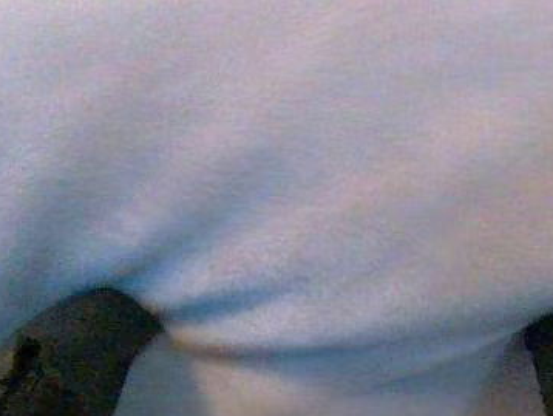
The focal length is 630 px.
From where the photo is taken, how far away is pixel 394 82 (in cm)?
8.5

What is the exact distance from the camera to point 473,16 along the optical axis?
0.087 metres

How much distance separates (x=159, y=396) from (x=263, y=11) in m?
0.059

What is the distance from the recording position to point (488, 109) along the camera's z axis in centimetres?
8.4

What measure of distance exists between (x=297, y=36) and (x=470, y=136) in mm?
27

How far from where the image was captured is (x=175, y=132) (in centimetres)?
8.4

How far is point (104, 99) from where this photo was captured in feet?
0.270

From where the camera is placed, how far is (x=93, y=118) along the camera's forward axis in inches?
3.23

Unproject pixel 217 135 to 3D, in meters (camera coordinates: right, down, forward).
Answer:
(-0.008, -0.009, 0.084)

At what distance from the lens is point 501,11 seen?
88 millimetres

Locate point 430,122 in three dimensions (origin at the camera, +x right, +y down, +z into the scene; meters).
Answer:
(0.021, -0.011, 0.083)

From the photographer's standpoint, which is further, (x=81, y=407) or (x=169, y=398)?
(x=169, y=398)

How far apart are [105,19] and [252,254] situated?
0.037 meters

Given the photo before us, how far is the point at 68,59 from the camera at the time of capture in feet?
0.273

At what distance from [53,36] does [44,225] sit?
25mm

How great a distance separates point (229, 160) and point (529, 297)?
4.5 cm

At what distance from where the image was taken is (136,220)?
86 millimetres

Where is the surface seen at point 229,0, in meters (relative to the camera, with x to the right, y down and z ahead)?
(-0.006, -0.027, 0.086)

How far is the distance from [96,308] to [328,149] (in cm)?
3.8
